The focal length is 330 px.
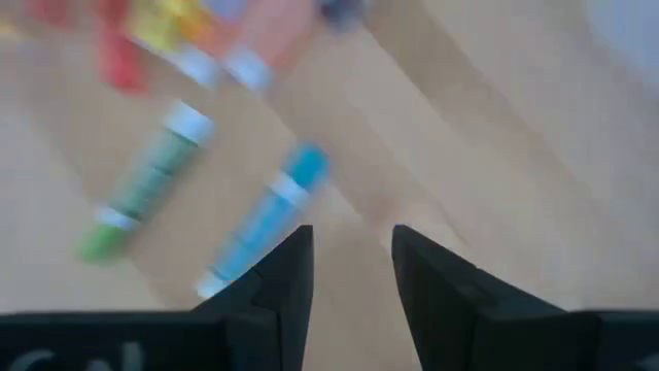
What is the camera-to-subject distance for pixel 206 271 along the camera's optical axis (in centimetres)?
22.6

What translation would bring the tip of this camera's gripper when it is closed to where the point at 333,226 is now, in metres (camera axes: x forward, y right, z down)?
(0.120, -0.007, 0.009)

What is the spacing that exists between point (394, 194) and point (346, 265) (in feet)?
0.191

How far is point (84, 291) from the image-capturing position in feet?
0.736

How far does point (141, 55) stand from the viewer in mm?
239

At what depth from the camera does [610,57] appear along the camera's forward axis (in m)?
0.241

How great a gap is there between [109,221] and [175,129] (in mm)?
75

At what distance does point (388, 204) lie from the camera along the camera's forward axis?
0.231 meters

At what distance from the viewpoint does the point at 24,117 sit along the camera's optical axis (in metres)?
0.236

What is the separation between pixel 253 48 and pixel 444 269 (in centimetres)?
21.8

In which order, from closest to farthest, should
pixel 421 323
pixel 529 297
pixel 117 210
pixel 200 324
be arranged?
1. pixel 200 324
2. pixel 529 297
3. pixel 421 323
4. pixel 117 210

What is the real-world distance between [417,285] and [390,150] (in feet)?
0.505

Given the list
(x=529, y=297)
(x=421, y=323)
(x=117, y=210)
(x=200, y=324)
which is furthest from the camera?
(x=117, y=210)

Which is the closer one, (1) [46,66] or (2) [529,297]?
(2) [529,297]

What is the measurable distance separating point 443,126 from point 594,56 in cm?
12.4

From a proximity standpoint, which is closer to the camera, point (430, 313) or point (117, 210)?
point (430, 313)

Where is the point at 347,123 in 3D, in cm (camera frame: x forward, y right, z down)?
(23.6, 1.4, -4.3)

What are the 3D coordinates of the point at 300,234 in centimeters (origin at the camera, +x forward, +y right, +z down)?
(9.3, -0.8, 1.3)

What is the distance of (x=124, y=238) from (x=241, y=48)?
155 mm

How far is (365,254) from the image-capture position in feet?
0.746

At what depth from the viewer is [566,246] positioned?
0.227 m

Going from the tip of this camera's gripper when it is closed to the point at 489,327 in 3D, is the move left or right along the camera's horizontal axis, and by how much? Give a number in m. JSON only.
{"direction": "right", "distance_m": 0.017}

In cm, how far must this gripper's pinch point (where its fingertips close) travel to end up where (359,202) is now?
12.2

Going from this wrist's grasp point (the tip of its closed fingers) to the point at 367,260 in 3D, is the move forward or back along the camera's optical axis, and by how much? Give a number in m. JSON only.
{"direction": "forward", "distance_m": 0.118}

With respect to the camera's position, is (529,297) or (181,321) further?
(529,297)

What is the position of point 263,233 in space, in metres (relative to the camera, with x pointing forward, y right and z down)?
(0.225, -0.043, 0.032)

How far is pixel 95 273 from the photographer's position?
0.740 feet
